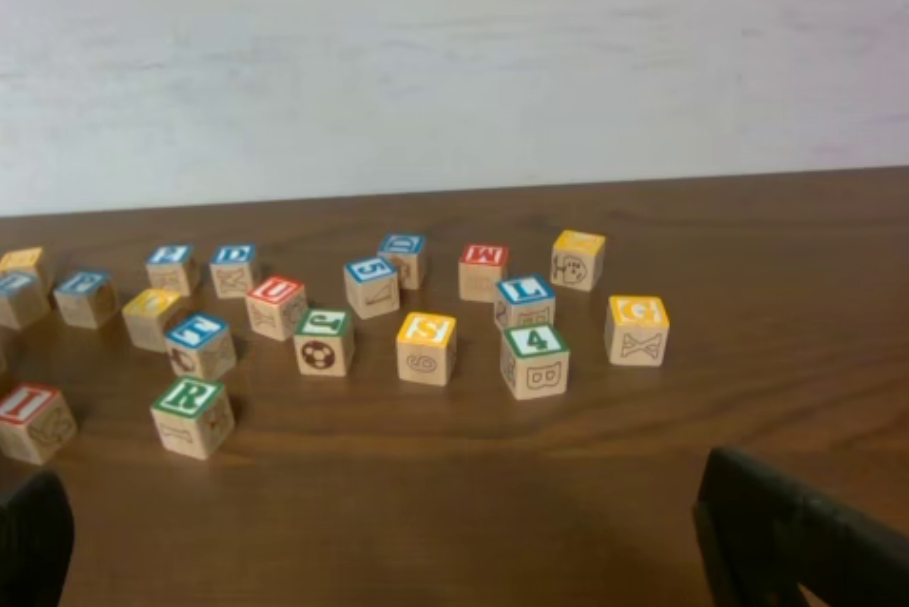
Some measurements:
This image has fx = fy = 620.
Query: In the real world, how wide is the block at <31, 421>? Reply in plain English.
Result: In reality, the block at <31, 421> is 4.4 centimetres wide.
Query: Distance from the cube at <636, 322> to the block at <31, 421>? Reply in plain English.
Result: The cube at <636, 322> lies at a distance from the block at <31, 421> of about 33.9 centimetres.
